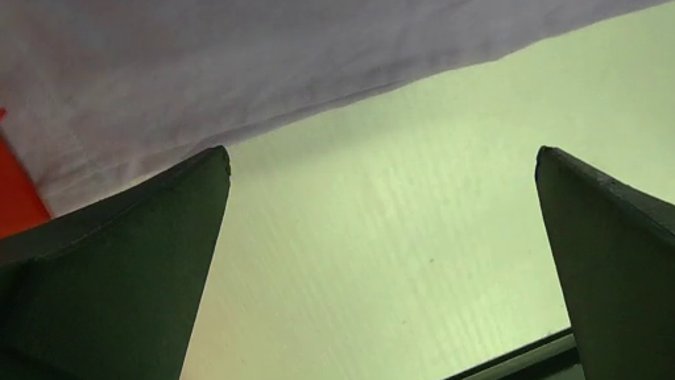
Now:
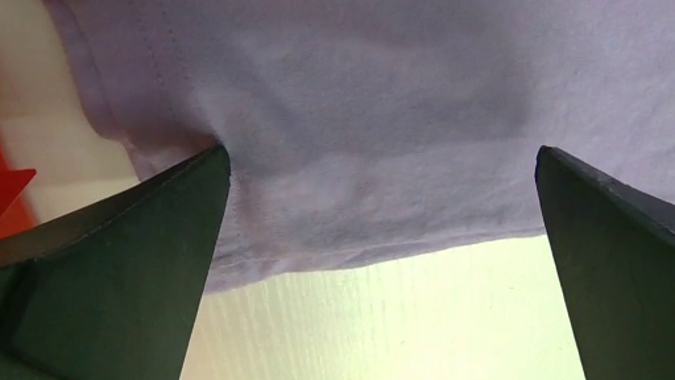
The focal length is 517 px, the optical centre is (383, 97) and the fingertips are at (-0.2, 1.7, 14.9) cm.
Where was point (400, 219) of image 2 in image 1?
[222, 106]
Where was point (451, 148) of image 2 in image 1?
[245, 34]
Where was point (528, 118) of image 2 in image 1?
out of view
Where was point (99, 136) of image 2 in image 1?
out of view
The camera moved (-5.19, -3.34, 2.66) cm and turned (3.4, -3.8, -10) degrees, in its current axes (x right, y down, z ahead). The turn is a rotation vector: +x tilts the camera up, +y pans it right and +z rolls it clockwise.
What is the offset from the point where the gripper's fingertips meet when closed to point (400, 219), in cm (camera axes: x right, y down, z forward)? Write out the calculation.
Same point in image 1: (222, 106)
Lens distortion: small
With the camera's turn undone = (222, 106) rotated by (-3.4, 3.8, 10) degrees = (257, 111)
Disparity in x = 257 - 400 = -143 px
Pixels from centre = 257 - 383 = -126 px
Depth = (focal length * move right - pixels from centre * move ahead) / disparity = (517 * (-5.19) - (-126) * 2.66) / (-143) = (-2683.23 - (-335.16)) / (-143) = -2348.07 / (-143) = 16.4 cm
Right of the camera = (x - centre x) * depth / focal length = (400 - 383) * 16.4 / 517 = 0.5 cm
Down from the camera = (y - centre y) * depth / focal length = (219 - 97) * 16.4 / 517 = 3.9 cm
From the fingertips = (right, down, depth) - fingertips = (0.5, 3.9, 16.4) - (-0.2, 1.7, 14.9) = (0.7, 2.2, 1.5) cm
Between the fingers? no
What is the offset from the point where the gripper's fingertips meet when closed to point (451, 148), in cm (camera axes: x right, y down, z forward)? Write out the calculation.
Same point in image 1: (245, 34)
Lens distortion: small
With the camera's turn undone = (245, 34) rotated by (-3.4, 3.8, 10) degrees = (292, 46)
Disparity in x = 292 - 451 = -159 px
Pixels from centre = 292 - 383 = -91 px
Depth = (focal length * move right - pixels from centre * move ahead) / disparity = (517 * (-5.19) - (-91) * 2.66) / (-159) = (-2683.23 - (-242.06)) / (-159) = -2441.17 / (-159) = 15.4 cm
Right of the camera = (x - centre x) * depth / focal length = (451 - 383) * 15.4 / 517 = 2.0 cm
Down from the camera = (y - centre y) * depth / focal length = (148 - 97) * 15.4 / 517 = 1.5 cm
From the fingertips = (right, down, depth) - fingertips = (2.0, 1.5, 15.4) - (-0.2, 1.7, 14.9) = (2.2, -0.2, 0.5) cm
Between the fingers? maybe
